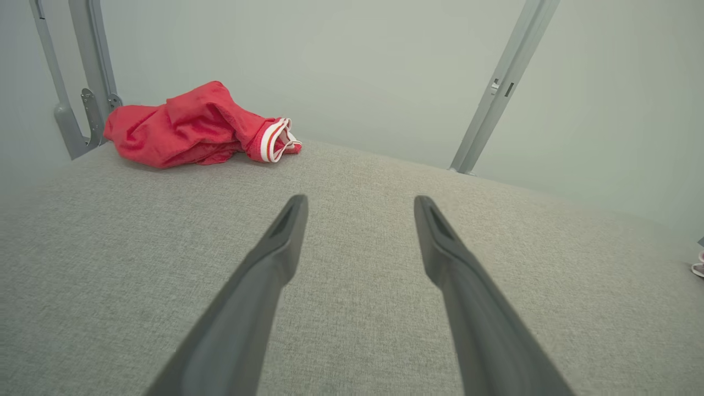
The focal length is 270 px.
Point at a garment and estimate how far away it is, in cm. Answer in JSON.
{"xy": [192, 127], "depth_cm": 29.3}
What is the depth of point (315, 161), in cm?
38.3
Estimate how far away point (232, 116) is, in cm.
29.5
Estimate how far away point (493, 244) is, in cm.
30.3
